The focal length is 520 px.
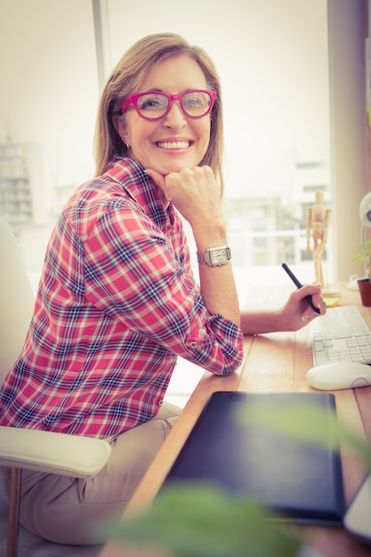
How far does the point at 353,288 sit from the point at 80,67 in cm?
211

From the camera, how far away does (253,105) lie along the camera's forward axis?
3.04 m

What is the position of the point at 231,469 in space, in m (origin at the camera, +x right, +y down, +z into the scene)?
(0.05, 0.23, 0.62)

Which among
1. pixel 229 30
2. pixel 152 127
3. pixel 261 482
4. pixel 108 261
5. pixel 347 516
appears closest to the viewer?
pixel 347 516

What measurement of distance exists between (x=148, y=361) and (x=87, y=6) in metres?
2.49

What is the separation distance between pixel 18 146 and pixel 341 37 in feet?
6.76

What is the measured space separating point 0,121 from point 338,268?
2.28 m

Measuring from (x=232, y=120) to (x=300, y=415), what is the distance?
298cm

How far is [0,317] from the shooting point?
1183 mm

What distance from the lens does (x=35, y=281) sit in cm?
346

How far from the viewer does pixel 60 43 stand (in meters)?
3.04

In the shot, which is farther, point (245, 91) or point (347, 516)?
point (245, 91)

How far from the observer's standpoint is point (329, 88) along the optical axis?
94.7 inches

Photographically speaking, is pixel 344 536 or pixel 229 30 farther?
pixel 229 30

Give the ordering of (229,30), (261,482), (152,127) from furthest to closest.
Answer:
(229,30), (152,127), (261,482)

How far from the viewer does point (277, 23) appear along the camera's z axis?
9.22ft

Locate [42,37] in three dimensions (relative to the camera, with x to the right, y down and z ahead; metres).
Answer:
(-0.84, -1.42, 3.07)

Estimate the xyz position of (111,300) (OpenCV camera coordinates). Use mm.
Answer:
(-135, 40, 952)

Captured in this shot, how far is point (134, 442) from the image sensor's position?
1014 mm

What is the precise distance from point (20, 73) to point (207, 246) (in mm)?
2637

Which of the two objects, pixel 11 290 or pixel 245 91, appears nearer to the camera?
pixel 11 290

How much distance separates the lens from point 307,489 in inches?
21.9

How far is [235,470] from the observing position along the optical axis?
0.61 metres
